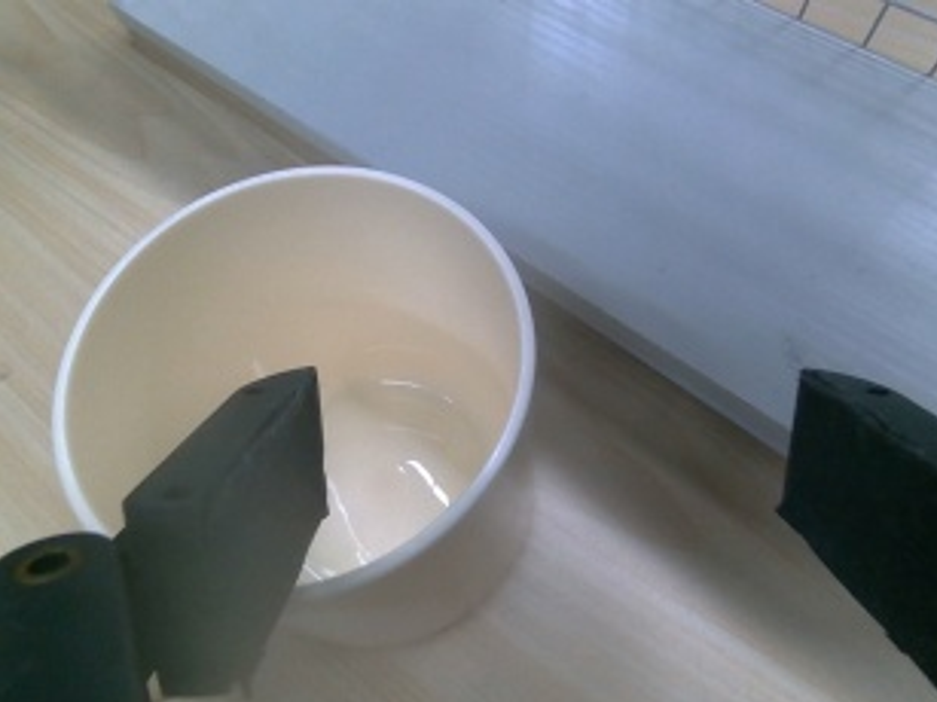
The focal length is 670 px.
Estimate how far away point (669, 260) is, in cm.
20.5
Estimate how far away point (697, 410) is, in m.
0.202
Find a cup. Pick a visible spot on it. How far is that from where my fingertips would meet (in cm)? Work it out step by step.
Where the fingertips would meet: pixel (548, 404), depth ≈ 11.2 cm
Cup: pixel (325, 267), depth ≈ 16.4 cm
Forward = object depth - fingertip depth = 16.4 - 11.2 = 5.2 cm
Right of the fingertips ≈ -5.1 cm
Down from the fingertips ≈ -3.1 cm
Distance = √(forward² + right² + down²) = √(5.2² + (-5.1)² + (-3.1)²) = 7.9 cm
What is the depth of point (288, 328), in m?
0.175
